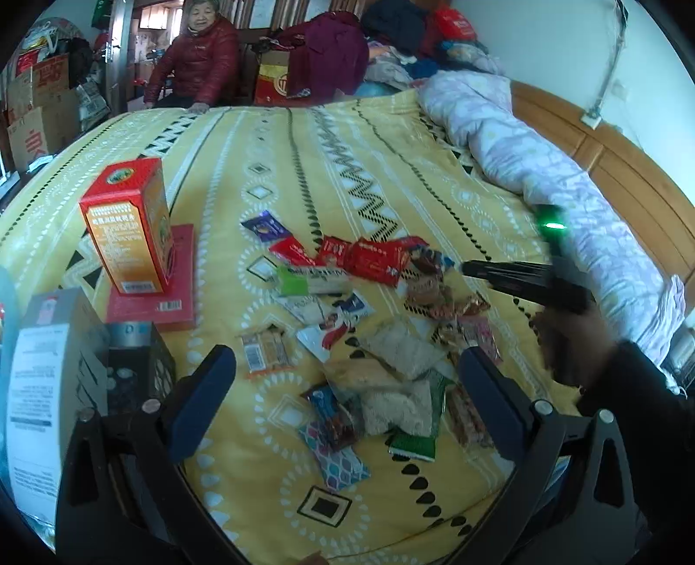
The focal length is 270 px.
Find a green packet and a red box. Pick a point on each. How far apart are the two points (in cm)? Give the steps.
Green packet: pixel (295, 281), depth ≈ 31.6 cm
Red box: pixel (172, 310), depth ≈ 25.6 cm
Offset in the image plane ≈ 14.0 cm
Depth offset = 31.6 - 25.6 = 6.0 cm
Distance = sqrt(offset in the image plane^2 + depth offset^2) = sqrt(14.0^2 + 6.0^2) = 15.2 cm
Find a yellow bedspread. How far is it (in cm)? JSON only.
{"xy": [351, 169], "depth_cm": 61.9}
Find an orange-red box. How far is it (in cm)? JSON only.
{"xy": [124, 208], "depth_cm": 17.0}
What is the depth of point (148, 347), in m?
0.168
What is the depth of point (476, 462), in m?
0.210
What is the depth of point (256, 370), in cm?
23.7
